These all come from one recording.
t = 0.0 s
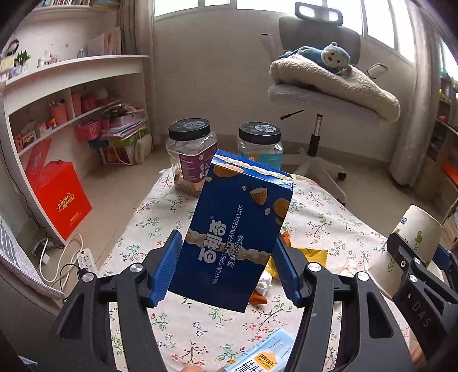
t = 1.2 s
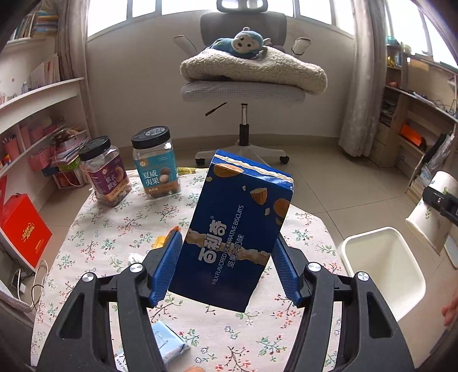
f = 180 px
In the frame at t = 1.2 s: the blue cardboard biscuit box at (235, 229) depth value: 10.1 cm
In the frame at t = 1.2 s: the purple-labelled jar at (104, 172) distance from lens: 34.7 cm
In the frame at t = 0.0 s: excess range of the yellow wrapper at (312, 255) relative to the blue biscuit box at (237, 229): 16.6 cm
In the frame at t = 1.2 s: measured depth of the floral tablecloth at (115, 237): 31.8 cm
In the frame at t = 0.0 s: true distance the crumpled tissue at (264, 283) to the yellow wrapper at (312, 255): 10.7 cm
